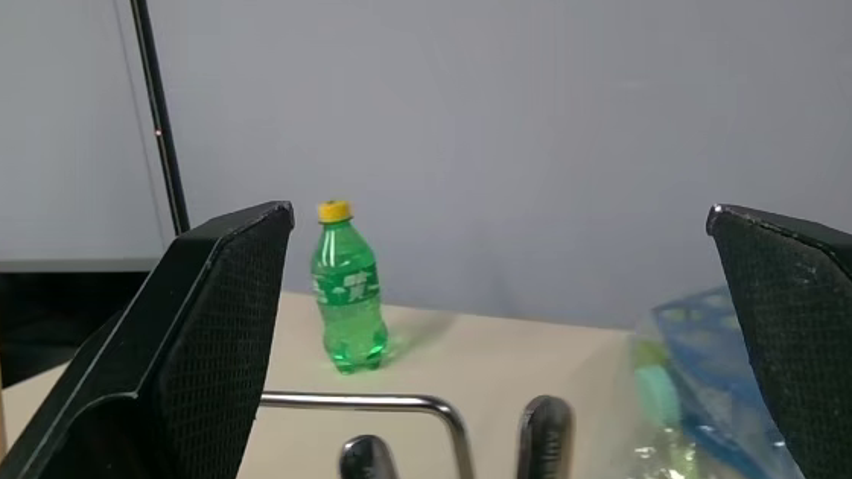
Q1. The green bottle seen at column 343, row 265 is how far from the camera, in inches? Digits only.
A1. 22.1

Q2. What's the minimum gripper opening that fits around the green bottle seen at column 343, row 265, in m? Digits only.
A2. 0.061

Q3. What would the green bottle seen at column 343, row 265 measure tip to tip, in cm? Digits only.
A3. 16.4

